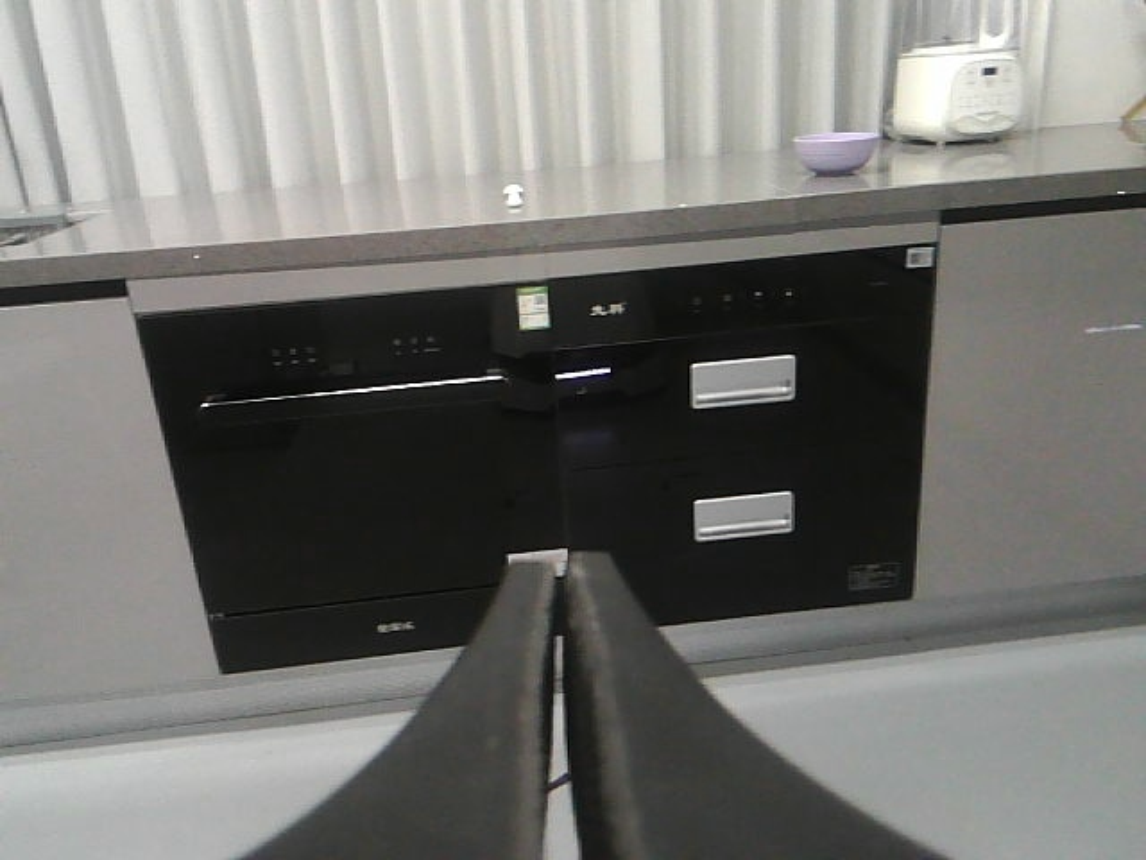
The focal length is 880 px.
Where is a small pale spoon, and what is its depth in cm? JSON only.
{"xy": [514, 190], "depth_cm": 146.9}
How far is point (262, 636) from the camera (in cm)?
145.3
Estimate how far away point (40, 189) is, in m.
1.78
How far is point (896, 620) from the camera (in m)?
1.57
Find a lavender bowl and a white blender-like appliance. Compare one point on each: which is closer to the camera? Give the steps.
Lavender bowl: pixel (837, 151), depth: about 139.0 cm
White blender-like appliance: pixel (958, 74), depth: about 164.6 cm
Comparison: 139.0 < 164.6
Closer: lavender bowl
